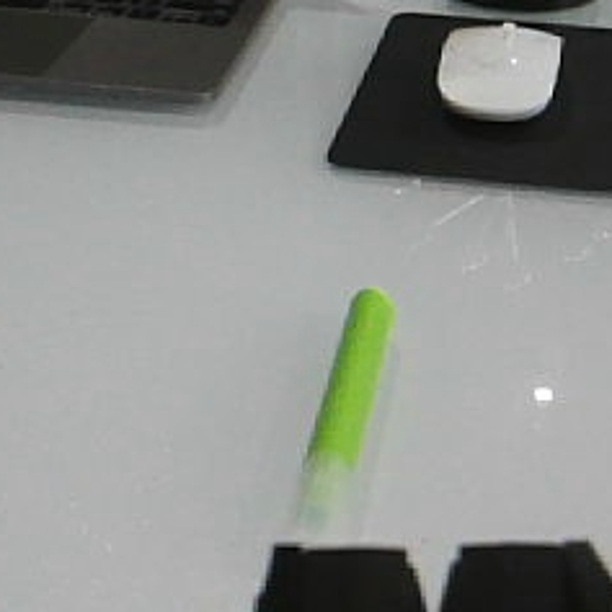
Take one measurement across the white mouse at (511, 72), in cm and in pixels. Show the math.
Physical span ≈ 5.7 cm
Opposite edges: (437, 72), (556, 72)
Apparent span = 556 − 437 = 119 px
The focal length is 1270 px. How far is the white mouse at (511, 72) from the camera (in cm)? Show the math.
Depth = focal length × physical span / apparent span = 1270 × 5.7 / 119 = 60.8 cm
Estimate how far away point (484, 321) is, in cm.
46.7
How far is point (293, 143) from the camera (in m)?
0.590
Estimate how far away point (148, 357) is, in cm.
43.8
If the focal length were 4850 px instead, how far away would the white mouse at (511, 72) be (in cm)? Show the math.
Depth = focal length × physical span / apparent span = 4850 × 5.7 / 119 = 232.3 cm
